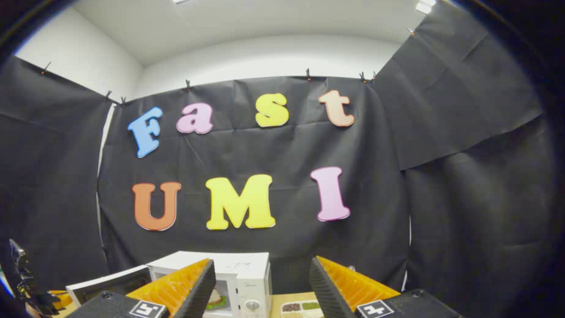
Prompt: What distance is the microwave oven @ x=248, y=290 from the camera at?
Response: I'd say 43.4 cm.

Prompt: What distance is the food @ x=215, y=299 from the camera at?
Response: I'd say 48.3 cm.

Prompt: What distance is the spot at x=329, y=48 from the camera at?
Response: I'd say 164.0 cm.

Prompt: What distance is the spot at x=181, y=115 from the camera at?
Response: I'd say 106.8 cm.

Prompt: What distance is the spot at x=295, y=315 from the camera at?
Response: I'd say 47.5 cm.

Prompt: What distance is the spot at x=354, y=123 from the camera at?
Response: I'd say 105.5 cm.

